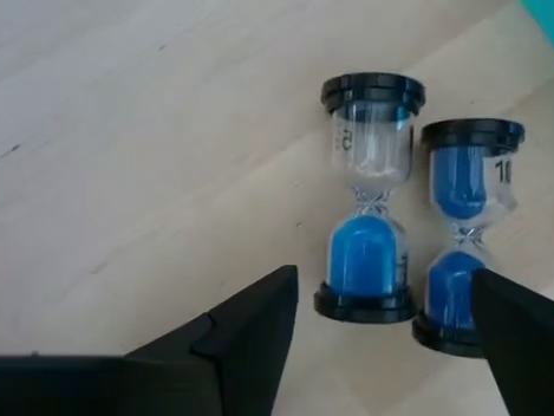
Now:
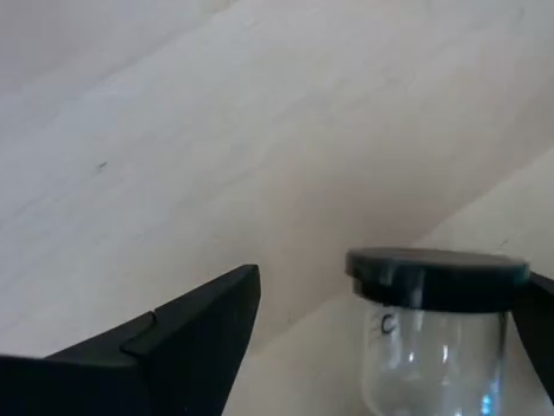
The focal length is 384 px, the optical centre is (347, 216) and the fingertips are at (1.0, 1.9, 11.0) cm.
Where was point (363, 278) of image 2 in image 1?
[332, 92]
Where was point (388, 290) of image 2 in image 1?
[343, 91]
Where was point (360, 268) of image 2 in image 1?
[331, 88]
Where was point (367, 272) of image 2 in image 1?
[335, 84]
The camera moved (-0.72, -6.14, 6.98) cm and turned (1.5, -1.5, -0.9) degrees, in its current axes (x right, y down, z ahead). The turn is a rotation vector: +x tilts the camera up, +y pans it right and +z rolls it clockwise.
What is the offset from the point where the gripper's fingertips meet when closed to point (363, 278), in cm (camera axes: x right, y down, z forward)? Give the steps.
In image 1: (332, 92)
Lens distortion: small
Corrected for the turn = (332, 92) rotated by (-1.5, 1.5, 0.9) degrees = (344, 103)
Parallax in y = 103 − 278 = -175 px
Pixels from centre = 103 − 216 = -113 px
Depth = (focal length × move down − pixels from centre × move ahead) ÷ parallax = (384 × (-6.14) − (-113) × 6.98) ÷ (-175) = (-2357.76 − (-788.74)) ÷ (-175) = -1569.02 ÷ (-175) = 9.0 cm
Right of the camera = (x − centre x) × depth ÷ focal length = (363 − 347) × 9.0 ÷ 384 = 0.4 cm
Down from the camera = (y − centre y) × depth ÷ focal length = (278 − 216) × 9.0 ÷ 384 = 1.5 cm
Offset = (right, down, depth) − fingertips = (0.4, 1.5, 9.0) − (1.0, 1.9, 11.0) = (-0.6, -0.4, -2.0) cm
Between the fingers? maybe
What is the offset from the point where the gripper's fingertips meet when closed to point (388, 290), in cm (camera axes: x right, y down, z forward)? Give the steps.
In image 1: (343, 91)
Lens distortion: small
Corrected for the turn = (343, 91) rotated by (-1.5, 1.5, 0.9) degrees = (355, 102)
Parallax in y = 102 − 290 = -188 px
Pixels from centre = 102 − 216 = -114 px
Depth = (focal length × move down − pixels from centre × move ahead) ÷ parallax = (384 × (-6.14) − (-114) × 6.98) ÷ (-188) = (-2357.76 − (-795.72)) ÷ (-188) = -1562.04 ÷ (-188) = 8.3 cm
Right of the camera = (x − centre x) × depth ÷ focal length = (388 − 347) × 8.3 ÷ 384 = 0.9 cm
Down from the camera = (y − centre y) × depth ÷ focal length = (290 − 216) × 8.3 ÷ 384 = 1.6 cm
Offset = (right, down, depth) − fingertips = (0.9, 1.6, 8.3) − (1.0, 1.9, 11.0) = (-0.1, -0.3, -2.7) cm
Between the fingers? maybe
